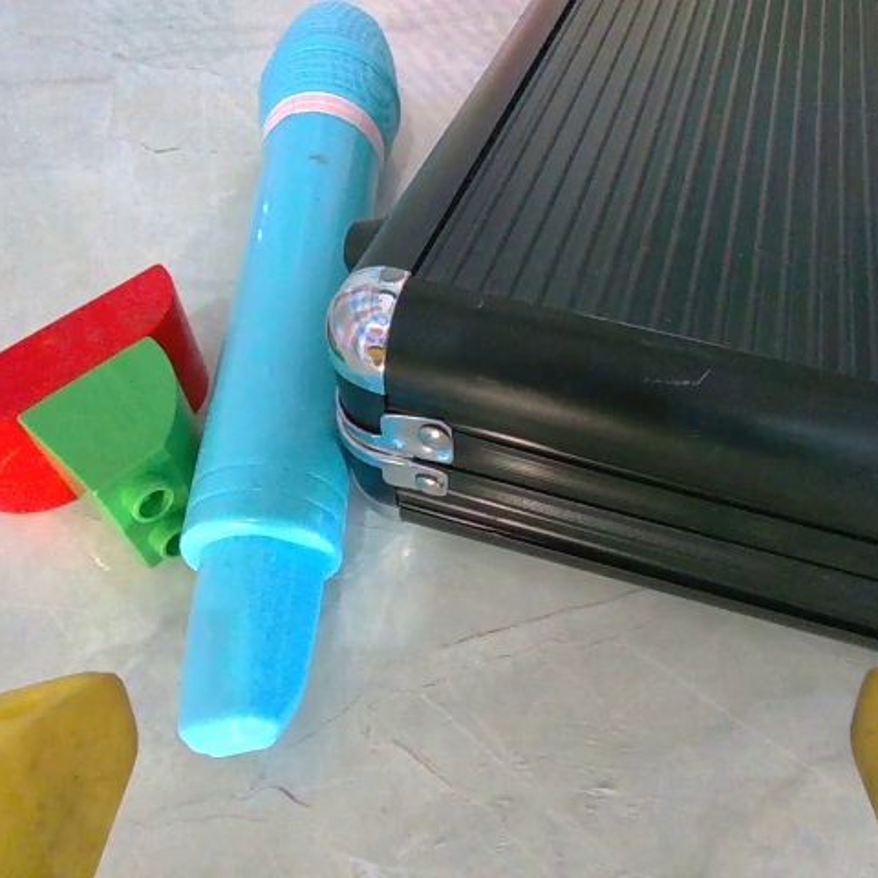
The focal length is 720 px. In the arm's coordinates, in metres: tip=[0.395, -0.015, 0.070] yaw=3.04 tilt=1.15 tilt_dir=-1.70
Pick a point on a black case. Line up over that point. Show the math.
Black case: at (717, 321)
Going straight down, the gripper lands at: (477, 811)
Error right in the picture ≈ 0.037 m
Error up in the picture ≈ 0.057 m
Picture right, in the arm's axes = (cos(yaw), sin(yaw)) = (cos(3.04), sin(3.04)) = (-0.995, 0.101)
Picture up, in the arm's axes = (-sin(yaw), cos(yaw)) = (-0.101, -0.995)
Move = error right × picture right + error up × picture up = 0.037 × (-0.995, 0.101) + 0.057 × (-0.101, -0.995) = (-0.043, -0.053) m
Goal = tip + move = (0.395, -0.015) + (-0.043, -0.053) = (0.352, -0.068) m
Distance to move = √((-0.043)² + (-0.053)²) = 0.068 m
Lined up before the move (within 0.02 m)? 0.068 ≥ 0.02, so no
